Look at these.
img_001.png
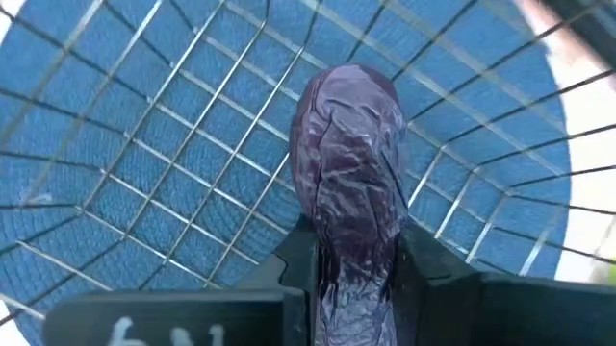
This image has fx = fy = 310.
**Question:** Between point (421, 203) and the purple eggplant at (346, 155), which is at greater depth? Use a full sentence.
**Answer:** Of the pair point (421, 203) and the purple eggplant at (346, 155), the one farther out is point (421, 203).

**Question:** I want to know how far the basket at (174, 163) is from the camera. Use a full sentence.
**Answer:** The basket at (174, 163) lies at roughly 0.194 meters from the camera.

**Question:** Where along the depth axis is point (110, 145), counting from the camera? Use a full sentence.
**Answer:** The camera sees point (110, 145) at a depth of 0.189 meters.

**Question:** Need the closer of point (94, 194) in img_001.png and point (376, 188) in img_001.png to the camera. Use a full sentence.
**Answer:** Of point (94, 194) in img_001.png and point (376, 188) in img_001.png, the camera is closer to point (376, 188) in img_001.png.

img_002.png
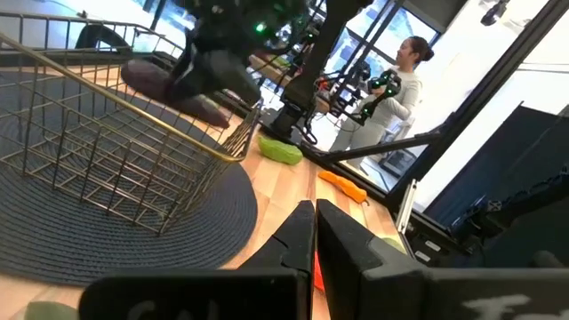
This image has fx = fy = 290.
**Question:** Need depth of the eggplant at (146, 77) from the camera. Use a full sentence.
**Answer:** The camera's distance to the eggplant at (146, 77) comes out to 0.324 meters.

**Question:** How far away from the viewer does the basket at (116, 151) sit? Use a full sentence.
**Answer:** From where the picture was taken, the basket at (116, 151) is about 0.364 meters away.

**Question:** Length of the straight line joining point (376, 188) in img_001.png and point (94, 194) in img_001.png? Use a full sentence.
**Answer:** As the crow flies, point (376, 188) in img_001.png to point (94, 194) in img_001.png is 0.182 meters.

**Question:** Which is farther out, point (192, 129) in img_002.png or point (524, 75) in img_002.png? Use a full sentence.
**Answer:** Of the two, point (192, 129) in img_002.png and point (524, 75) in img_002.png, the farther is point (524, 75) in img_002.png.

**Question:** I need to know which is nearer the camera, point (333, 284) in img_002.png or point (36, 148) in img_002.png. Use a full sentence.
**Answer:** In the comparison between point (333, 284) in img_002.png and point (36, 148) in img_002.png, the closer to the camera is point (333, 284) in img_002.png.

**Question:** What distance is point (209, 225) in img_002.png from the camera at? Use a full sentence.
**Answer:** Relative to the camera, point (209, 225) in img_002.png sits at a depth of 0.344 meters.

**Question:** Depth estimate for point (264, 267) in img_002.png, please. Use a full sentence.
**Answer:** The image puts point (264, 267) in img_002.png at a depth of 0.059 meters.

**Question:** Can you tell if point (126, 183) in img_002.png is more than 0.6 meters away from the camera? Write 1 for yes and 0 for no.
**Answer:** 0

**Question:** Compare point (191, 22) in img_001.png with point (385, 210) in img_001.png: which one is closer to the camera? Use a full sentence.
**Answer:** In the comparison between point (191, 22) in img_001.png and point (385, 210) in img_001.png, the closer to the camera is point (385, 210) in img_001.png.

